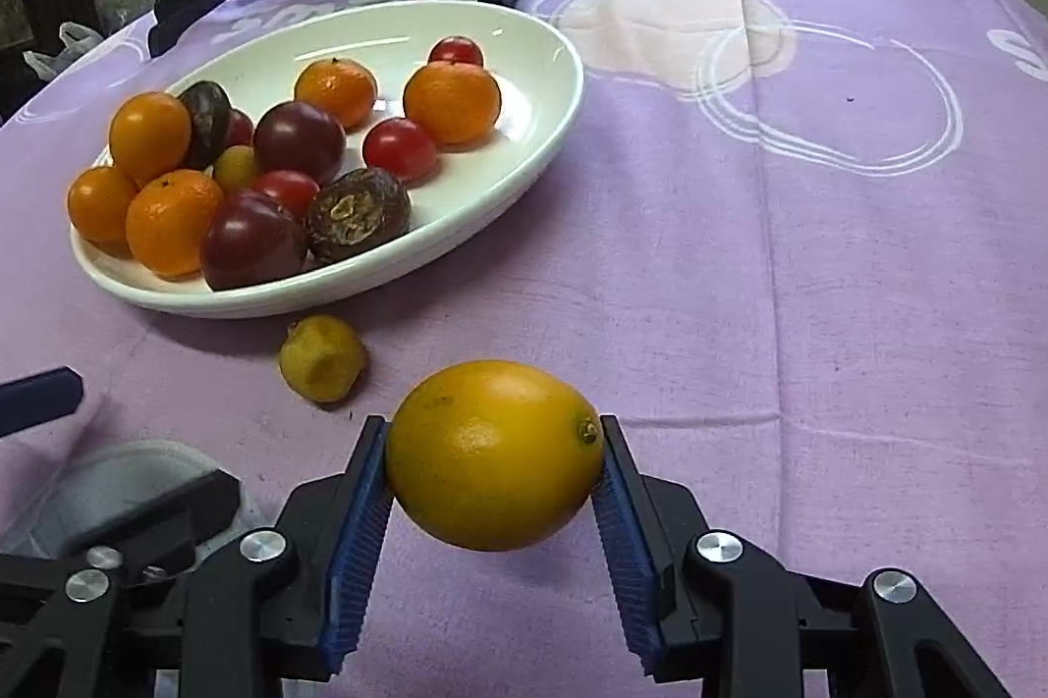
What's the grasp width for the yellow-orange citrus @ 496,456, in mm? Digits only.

39

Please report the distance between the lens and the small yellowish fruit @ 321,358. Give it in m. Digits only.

0.179

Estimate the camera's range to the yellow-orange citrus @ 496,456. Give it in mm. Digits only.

98

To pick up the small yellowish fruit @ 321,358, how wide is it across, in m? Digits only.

0.027

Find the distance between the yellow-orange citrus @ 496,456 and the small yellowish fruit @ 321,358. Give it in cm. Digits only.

9.6

